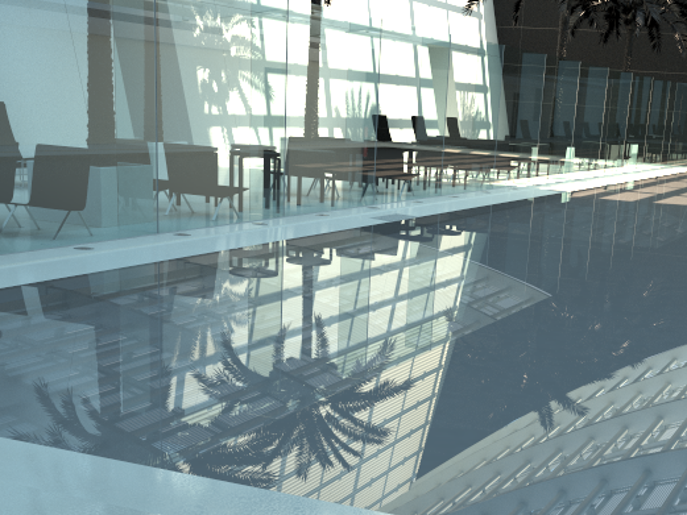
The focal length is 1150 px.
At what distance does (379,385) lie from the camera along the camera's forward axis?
6768 millimetres

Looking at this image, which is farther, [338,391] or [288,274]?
[288,274]

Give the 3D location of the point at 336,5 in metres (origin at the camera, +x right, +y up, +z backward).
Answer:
(-0.11, 6.28, -31.54)

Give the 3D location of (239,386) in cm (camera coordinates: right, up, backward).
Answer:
(-59, -73, -659)

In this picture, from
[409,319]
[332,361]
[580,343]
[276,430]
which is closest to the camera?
[276,430]

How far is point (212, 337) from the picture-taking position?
7.90 meters

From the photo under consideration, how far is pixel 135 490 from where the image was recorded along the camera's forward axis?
4.69 m

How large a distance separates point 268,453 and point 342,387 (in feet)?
4.55

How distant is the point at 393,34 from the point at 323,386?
40.2 feet

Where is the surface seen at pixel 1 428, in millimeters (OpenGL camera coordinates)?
(-1625, -817, -5554)

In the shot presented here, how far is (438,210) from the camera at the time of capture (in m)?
18.4

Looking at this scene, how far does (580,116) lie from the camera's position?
28602mm

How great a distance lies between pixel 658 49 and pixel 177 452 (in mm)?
38013

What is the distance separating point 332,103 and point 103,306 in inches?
326

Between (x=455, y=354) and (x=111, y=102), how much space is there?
581 centimetres

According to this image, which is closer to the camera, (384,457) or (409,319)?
(384,457)

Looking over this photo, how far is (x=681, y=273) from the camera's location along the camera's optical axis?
493 inches

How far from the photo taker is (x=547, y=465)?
5316 millimetres

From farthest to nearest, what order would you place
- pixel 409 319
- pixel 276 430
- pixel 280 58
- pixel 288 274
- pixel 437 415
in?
pixel 280 58, pixel 288 274, pixel 409 319, pixel 437 415, pixel 276 430

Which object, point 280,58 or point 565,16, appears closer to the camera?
point 280,58

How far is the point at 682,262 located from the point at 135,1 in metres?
6.60

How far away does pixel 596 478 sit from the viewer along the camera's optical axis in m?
5.14

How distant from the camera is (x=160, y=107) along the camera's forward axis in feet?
42.5
